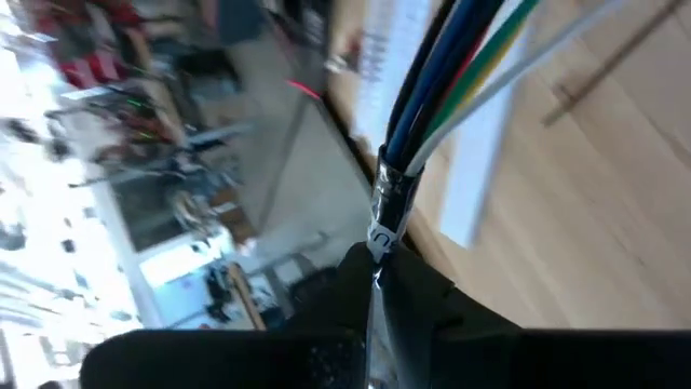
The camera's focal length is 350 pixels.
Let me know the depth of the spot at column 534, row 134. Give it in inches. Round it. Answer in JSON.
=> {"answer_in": 14}
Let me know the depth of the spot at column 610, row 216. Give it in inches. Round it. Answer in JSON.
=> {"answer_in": 12}
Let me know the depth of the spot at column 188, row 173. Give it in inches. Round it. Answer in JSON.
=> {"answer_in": 155}
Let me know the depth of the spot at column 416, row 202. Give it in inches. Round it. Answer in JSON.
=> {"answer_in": 21}
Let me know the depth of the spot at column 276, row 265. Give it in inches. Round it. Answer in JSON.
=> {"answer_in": 153}
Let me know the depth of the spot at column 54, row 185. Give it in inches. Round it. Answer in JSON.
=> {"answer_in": 134}
